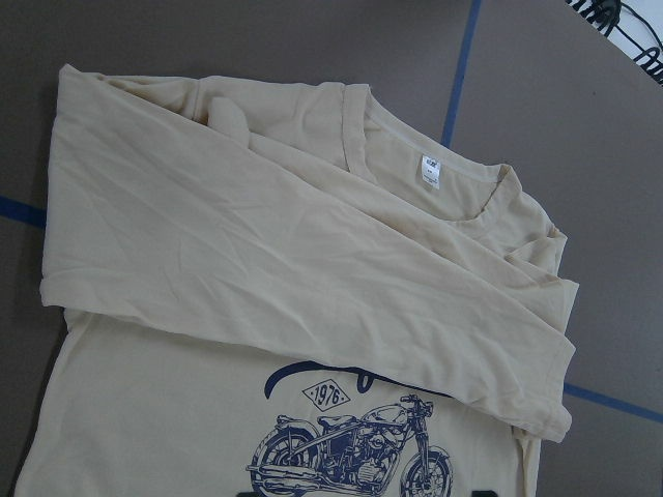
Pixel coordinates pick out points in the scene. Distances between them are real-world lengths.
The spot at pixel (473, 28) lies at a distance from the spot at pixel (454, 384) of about 324 mm.
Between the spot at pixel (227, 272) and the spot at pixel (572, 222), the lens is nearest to the spot at pixel (227, 272).
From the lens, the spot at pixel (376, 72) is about 390 mm away.
